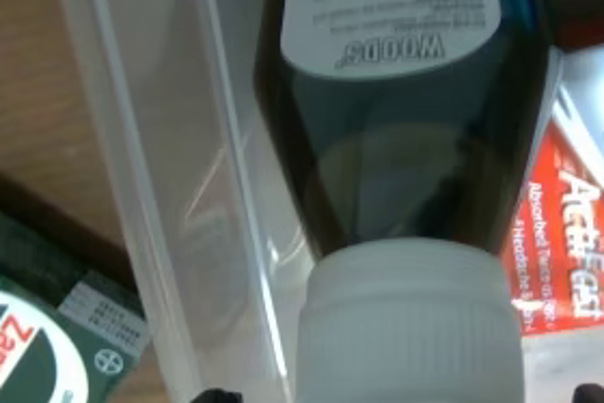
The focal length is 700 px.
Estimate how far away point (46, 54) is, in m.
0.18
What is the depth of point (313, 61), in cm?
10.8
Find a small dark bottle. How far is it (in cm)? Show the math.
Location: (408, 54)
Opposite edges: (277, 149), (531, 149)
Span in the image = 531 - 277 = 254 px
True span ≈ 4.0 cm
Depth = focal length × true span / span in the image = 700 × 4.0 / 254 = 11.0 cm
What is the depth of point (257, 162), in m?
0.19
